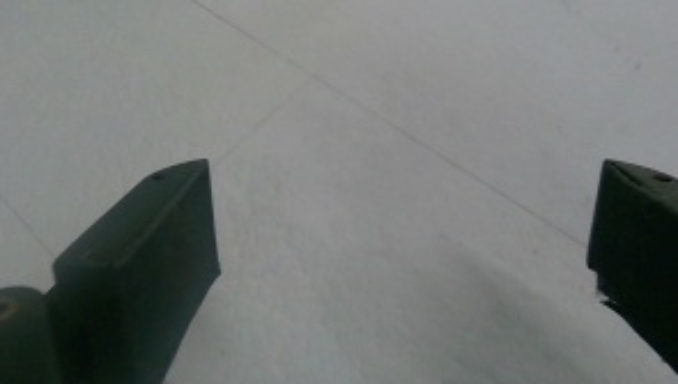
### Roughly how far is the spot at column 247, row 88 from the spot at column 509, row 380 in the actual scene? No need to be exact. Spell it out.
One hundred seventeen millimetres

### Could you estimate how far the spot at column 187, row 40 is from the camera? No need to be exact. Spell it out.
One hundred eighty millimetres

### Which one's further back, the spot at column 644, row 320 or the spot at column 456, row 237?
The spot at column 456, row 237

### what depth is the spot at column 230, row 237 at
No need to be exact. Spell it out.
One hundred forty millimetres

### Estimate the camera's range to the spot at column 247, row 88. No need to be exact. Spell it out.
One hundred sixty-seven millimetres

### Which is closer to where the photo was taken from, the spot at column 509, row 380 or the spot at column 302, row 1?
The spot at column 509, row 380

